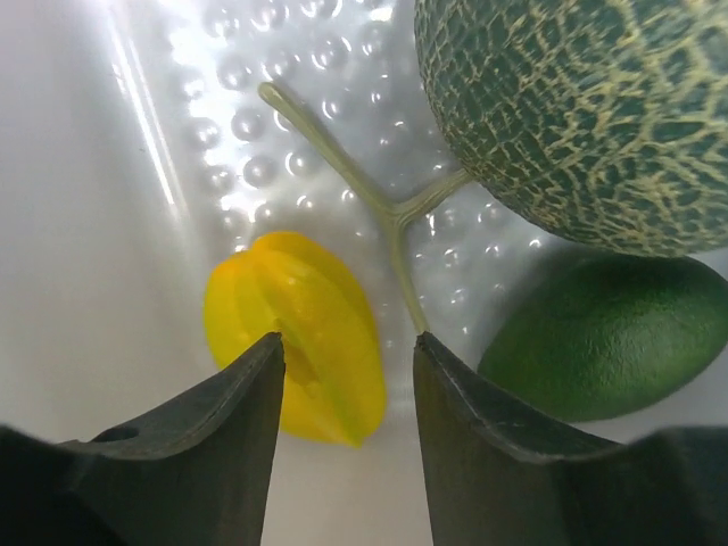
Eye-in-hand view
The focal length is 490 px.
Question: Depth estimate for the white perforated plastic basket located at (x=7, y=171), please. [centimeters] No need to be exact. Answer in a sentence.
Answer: The depth of the white perforated plastic basket located at (x=7, y=171) is 14 cm.

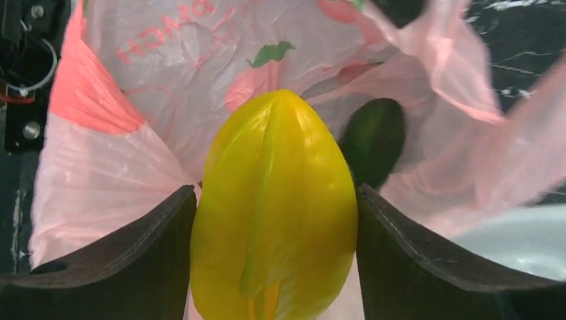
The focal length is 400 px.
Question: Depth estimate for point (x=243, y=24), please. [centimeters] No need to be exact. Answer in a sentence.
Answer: The depth of point (x=243, y=24) is 27 cm.

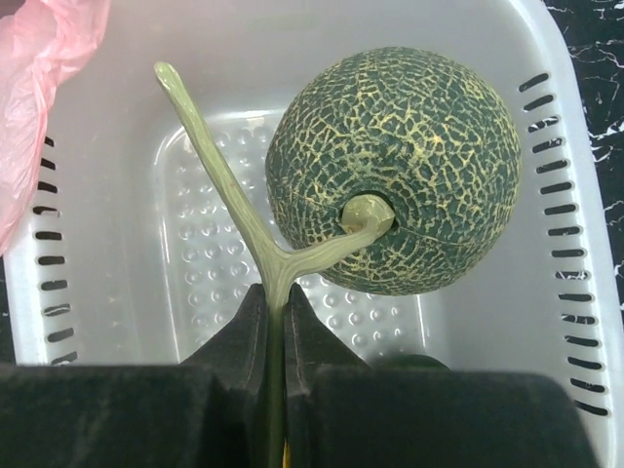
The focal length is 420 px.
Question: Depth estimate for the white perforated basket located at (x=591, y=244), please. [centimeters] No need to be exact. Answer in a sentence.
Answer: The depth of the white perforated basket located at (x=591, y=244) is 22 cm.

